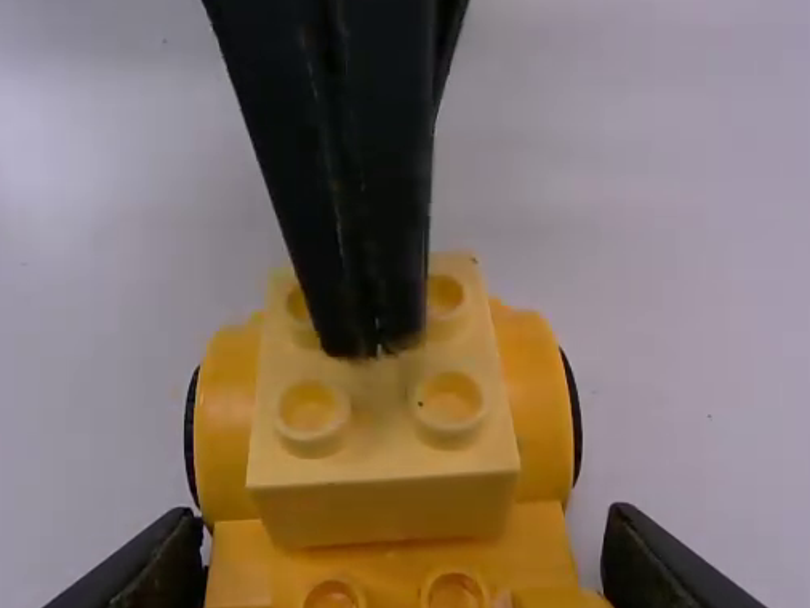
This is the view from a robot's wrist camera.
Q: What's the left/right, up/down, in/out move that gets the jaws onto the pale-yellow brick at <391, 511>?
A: 0.2 centimetres to the left, 1.6 centimetres up, 1.1 centimetres back
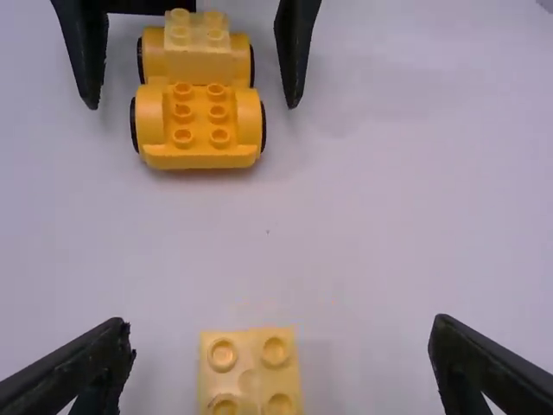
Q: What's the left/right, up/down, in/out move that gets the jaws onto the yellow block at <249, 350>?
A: 1.0 centimetres to the left, 1.4 centimetres down, 0.7 centimetres forward
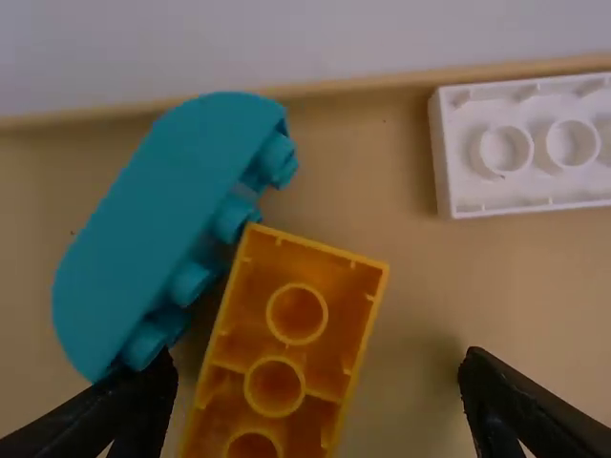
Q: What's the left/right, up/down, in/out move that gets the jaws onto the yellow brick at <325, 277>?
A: 0.2 centimetres to the right, 2.7 centimetres up, 0.0 centimetres forward
